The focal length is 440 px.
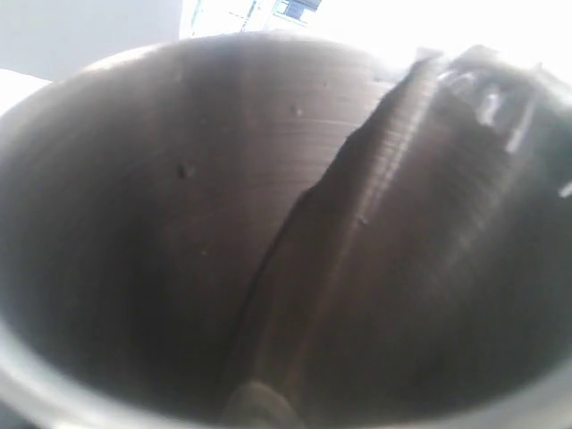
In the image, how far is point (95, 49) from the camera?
1149 millimetres

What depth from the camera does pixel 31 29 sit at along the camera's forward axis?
1.050 meters

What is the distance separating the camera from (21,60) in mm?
1031

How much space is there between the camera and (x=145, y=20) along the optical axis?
1.257 metres

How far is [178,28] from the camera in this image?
1.332 meters

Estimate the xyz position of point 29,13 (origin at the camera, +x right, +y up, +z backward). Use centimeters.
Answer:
(-60.4, 42.7, -104.9)

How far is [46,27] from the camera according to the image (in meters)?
1.072

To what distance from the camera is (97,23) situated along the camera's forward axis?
45.68 inches

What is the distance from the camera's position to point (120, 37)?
120.0 centimetres

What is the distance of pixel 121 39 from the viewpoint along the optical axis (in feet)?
3.935

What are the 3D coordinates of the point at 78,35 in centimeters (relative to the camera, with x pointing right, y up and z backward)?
(-52.3, 40.3, -112.4)
